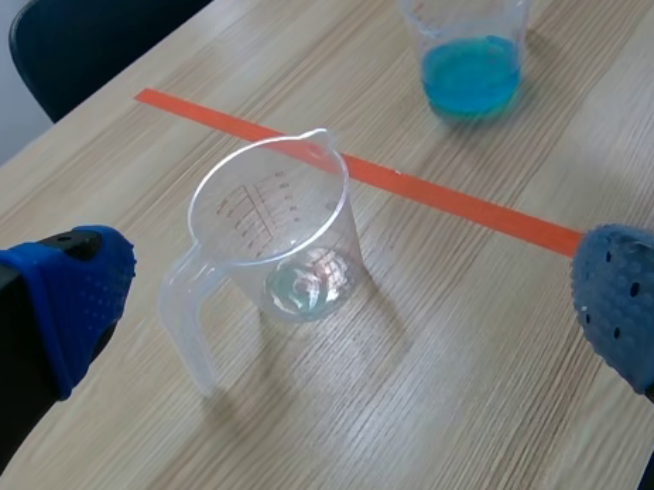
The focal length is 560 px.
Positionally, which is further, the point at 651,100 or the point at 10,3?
the point at 10,3

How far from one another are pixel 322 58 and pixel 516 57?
20.1 cm

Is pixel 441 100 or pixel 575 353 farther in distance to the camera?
pixel 441 100

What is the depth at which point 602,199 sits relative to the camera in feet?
1.172

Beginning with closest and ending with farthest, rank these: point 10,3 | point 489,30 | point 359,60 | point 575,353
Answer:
point 575,353, point 489,30, point 359,60, point 10,3

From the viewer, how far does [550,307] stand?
32.1 cm

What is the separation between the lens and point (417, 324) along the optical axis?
335mm

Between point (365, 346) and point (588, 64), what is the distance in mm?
296

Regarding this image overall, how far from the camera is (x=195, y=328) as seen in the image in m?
0.304

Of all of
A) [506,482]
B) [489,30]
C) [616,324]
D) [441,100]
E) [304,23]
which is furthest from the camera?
[304,23]

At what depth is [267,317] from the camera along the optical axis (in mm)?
362

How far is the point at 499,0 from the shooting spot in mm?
427

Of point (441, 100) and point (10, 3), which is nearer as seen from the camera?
point (441, 100)

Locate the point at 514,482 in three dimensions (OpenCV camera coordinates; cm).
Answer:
(9.0, 11.4, 27.1)

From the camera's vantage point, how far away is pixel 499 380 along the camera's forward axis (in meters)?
0.303

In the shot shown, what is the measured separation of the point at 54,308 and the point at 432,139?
376mm

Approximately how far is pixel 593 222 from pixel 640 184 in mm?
44

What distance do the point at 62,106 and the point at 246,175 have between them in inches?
16.37

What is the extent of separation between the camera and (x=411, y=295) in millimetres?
348

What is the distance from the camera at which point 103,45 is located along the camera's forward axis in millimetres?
665

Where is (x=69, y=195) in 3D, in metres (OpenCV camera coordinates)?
(-0.237, -0.046, 0.501)

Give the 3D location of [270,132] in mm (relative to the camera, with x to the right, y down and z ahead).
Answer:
(-50, -100, 487)
